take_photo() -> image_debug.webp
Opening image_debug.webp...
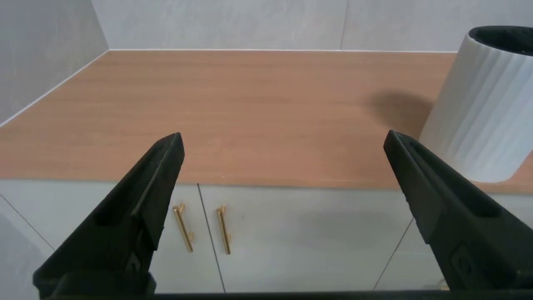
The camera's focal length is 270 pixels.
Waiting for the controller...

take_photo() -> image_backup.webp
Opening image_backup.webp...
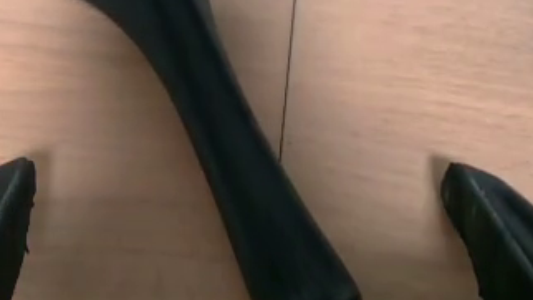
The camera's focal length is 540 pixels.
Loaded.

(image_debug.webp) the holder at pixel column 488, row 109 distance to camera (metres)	0.360
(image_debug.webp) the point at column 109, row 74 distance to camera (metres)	0.743
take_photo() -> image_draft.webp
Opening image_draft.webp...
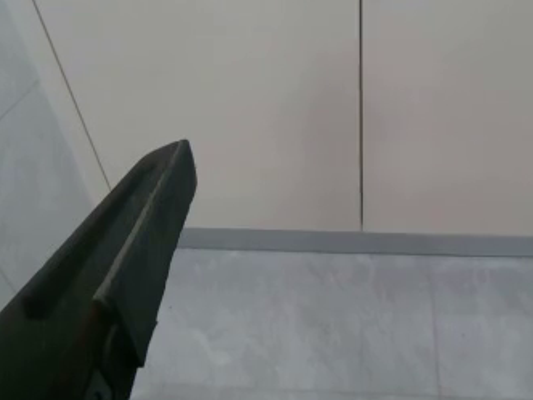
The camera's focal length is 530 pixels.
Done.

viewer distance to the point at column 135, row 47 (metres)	0.698
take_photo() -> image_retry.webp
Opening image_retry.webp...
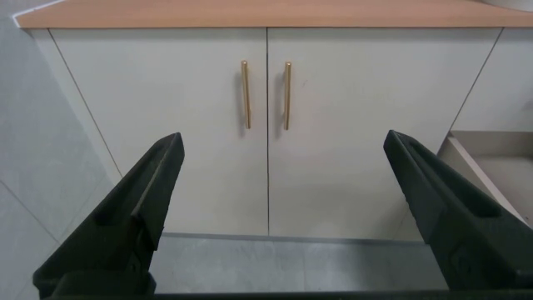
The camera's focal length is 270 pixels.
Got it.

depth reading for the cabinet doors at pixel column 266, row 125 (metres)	0.605
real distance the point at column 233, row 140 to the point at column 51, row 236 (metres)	0.430
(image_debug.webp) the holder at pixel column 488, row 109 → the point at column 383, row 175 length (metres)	0.164
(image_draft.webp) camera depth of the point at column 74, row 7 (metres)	0.675
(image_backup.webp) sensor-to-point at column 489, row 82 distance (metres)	0.156
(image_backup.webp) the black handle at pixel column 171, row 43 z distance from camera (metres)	0.135
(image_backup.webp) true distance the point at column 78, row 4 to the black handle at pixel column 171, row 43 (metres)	0.041
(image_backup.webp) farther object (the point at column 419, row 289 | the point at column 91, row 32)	point at column 91, row 32
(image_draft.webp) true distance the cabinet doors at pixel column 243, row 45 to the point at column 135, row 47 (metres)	0.140
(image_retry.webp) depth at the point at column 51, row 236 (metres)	0.557
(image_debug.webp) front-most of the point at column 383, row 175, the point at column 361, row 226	point at column 383, row 175
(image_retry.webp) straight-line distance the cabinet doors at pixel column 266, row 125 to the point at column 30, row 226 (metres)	0.501
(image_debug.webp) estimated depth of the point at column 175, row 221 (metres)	0.533
